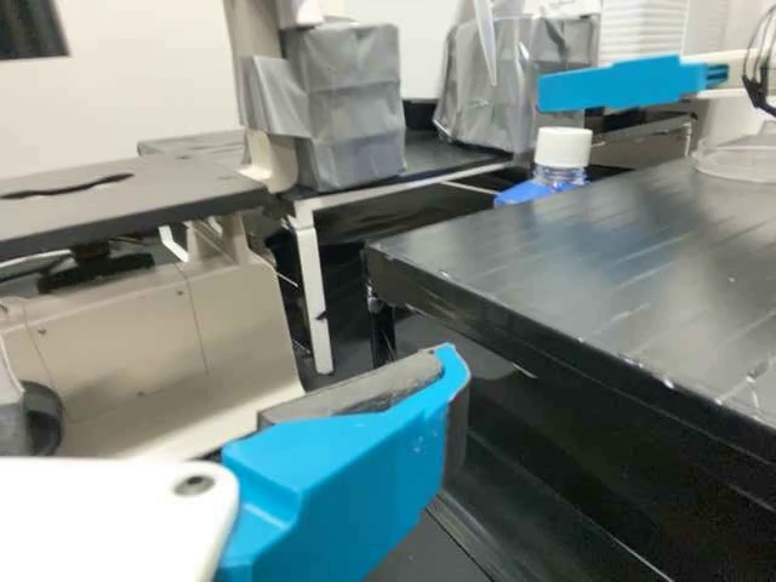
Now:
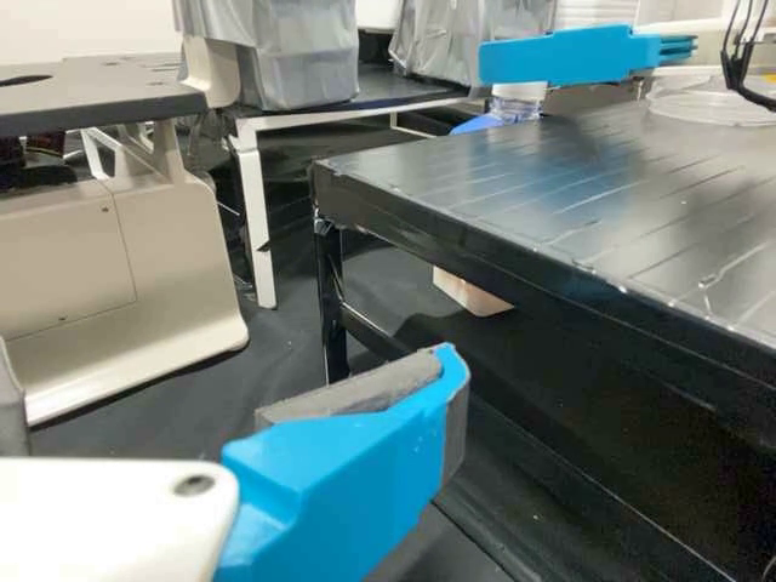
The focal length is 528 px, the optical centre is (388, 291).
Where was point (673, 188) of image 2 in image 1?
[722, 262]
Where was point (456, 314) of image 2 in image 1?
[507, 376]
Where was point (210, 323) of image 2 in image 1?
[272, 391]
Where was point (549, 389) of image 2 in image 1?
[611, 456]
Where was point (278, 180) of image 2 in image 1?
[333, 242]
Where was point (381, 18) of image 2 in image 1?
[425, 90]
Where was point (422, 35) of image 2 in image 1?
[465, 106]
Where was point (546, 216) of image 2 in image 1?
[591, 300]
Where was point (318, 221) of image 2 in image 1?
[371, 299]
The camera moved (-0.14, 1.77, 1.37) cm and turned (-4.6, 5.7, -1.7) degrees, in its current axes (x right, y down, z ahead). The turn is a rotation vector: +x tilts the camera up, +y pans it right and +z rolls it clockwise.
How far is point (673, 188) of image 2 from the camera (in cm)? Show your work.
In image 1: (722, 262)
Lens distortion: small
Without the rotation = (722, 262) rotated by (4.6, -5.7, 1.7) degrees = (656, 231)
Shift in y = 231 - 188 = 43 px
Pixels from centre = 231 - 291 = -60 px
Depth = (focal length * move down - pixels from centre * move ahead) / shift = (528 * 1.77 - (-60) * 1.37) / 43 = (934.56 - (-82.2)) / 43 = 1016.76 / 43 = 23.6 cm
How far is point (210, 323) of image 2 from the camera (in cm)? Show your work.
In image 1: (272, 391)
Lens distortion: small
Without the rotation = (272, 391) rotated by (4.6, -5.7, 1.7) degrees = (215, 345)
Shift in y = 345 - 323 = 22 px
Pixels from centre = 345 - 291 = 54 px
Depth = (focal length * move down - pixels from centre * move ahead) / shift = (528 * 1.77 - 54 * 1.37) / 22 = (934.56 - 73.98) / 22 = 860.58 / 22 = 39.1 cm
